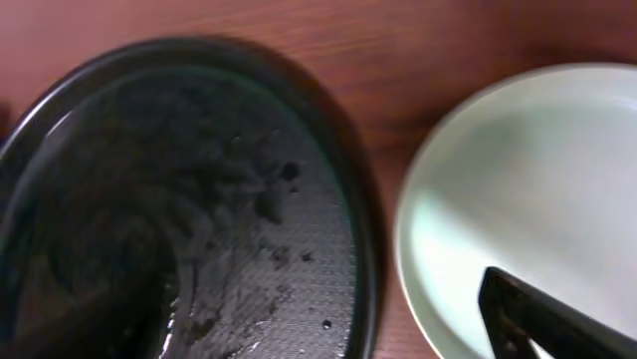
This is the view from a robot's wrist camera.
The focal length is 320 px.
Distance from the claw tips to the plate at pixel (519, 203) is estimated at 155 mm.
